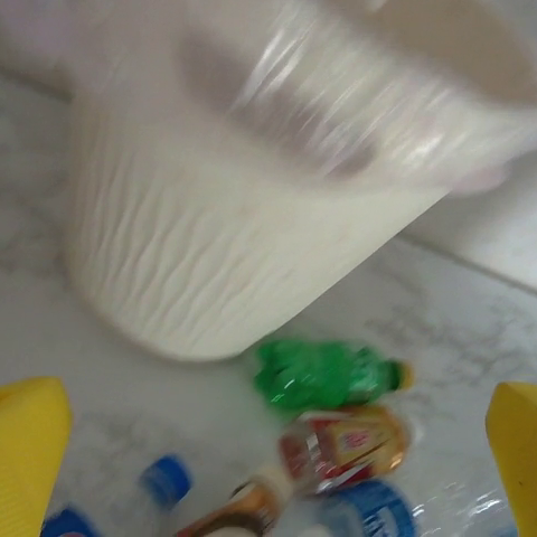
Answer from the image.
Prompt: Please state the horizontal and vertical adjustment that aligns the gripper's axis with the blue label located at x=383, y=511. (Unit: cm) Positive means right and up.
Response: [+7.6, -23.6]

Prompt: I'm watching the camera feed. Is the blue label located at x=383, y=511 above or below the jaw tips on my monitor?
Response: below

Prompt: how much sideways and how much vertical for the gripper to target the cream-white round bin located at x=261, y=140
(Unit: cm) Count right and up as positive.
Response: [-0.8, +3.2]

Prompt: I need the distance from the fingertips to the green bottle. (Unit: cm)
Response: 27.1

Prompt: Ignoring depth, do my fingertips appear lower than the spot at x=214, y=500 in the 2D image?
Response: no

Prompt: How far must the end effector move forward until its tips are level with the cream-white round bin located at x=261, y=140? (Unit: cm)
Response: 10.0

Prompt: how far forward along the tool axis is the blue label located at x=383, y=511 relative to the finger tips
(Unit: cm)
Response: 11.9

